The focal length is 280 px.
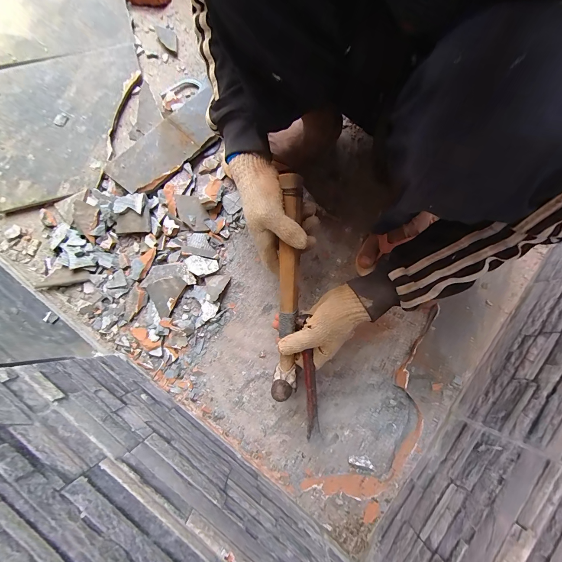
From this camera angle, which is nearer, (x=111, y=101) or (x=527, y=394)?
(x=527, y=394)

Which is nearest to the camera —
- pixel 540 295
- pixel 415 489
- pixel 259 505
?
pixel 259 505

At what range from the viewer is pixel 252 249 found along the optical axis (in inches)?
20.41

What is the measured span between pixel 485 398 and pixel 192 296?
481mm

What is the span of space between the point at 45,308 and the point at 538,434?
0.674 metres

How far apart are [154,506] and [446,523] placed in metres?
0.331

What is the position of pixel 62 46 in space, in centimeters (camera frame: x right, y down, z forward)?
(-44.3, -47.4, 57.0)

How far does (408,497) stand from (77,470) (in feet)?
1.383

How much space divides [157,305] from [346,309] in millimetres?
311

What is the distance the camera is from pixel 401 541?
1.196ft

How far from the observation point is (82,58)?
56.5 cm

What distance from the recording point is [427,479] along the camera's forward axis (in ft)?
1.304

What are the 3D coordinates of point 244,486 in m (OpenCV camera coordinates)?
(-0.047, 0.264, 0.361)

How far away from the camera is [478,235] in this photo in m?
0.315

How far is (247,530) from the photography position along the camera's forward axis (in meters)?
0.294

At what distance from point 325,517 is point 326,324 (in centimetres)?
30.3

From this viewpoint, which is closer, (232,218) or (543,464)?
(543,464)

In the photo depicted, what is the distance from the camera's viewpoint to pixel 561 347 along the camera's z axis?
0.358 m

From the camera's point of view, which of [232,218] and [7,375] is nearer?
[7,375]

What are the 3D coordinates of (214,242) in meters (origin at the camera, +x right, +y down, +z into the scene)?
(-0.120, -0.070, 0.510)

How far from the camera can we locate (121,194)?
50.4cm

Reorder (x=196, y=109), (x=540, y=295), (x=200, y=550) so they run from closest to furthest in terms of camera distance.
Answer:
(x=200, y=550), (x=540, y=295), (x=196, y=109)

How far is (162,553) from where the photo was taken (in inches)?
8.14
